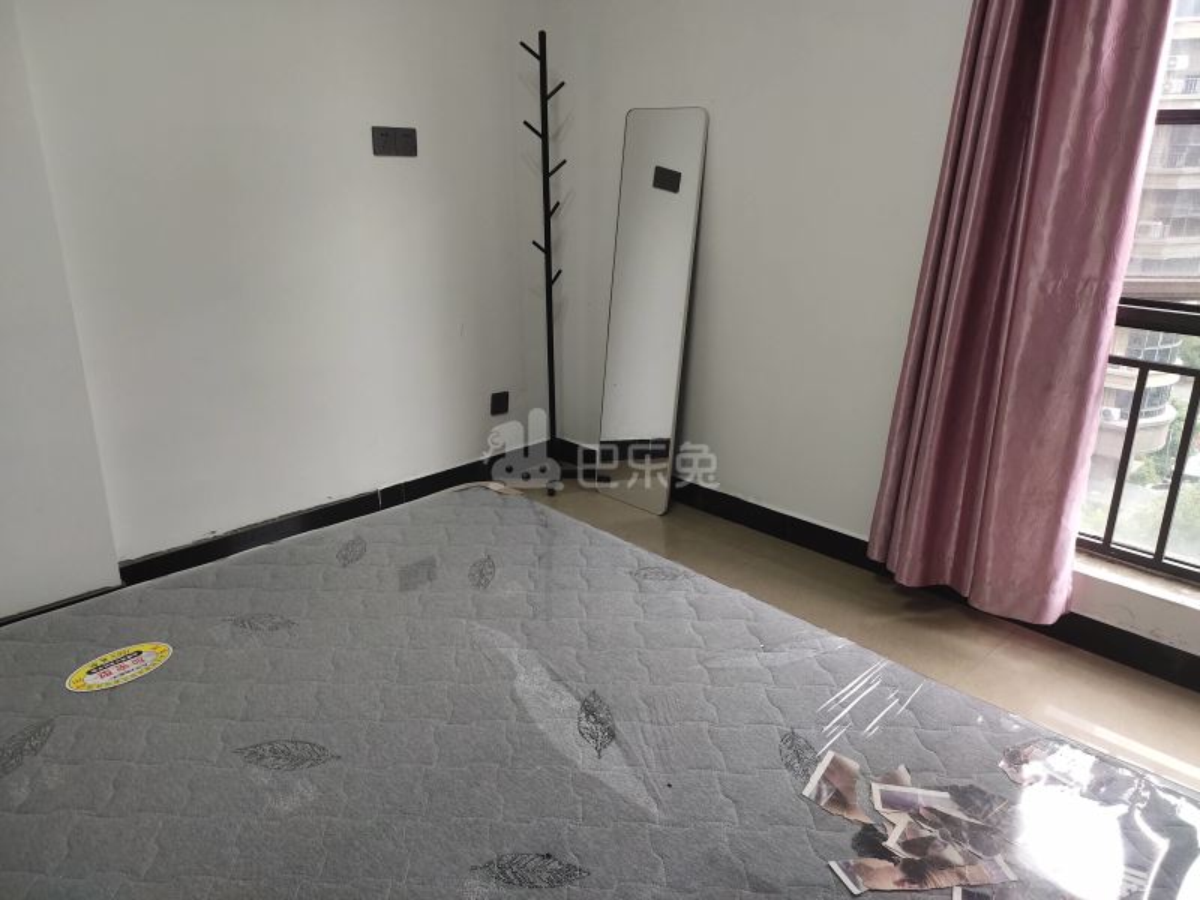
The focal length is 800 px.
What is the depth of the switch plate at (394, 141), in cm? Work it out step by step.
Edges: (371, 141), (417, 142)
Real size ≈ 16.2 cm
Size in pixels = √((417 - 371)² + (142 - 141)²) = 46 px
Distance from the camera = focal length × real size / size in pixels = 800 × 16.2 / 46 = 281.7 cm
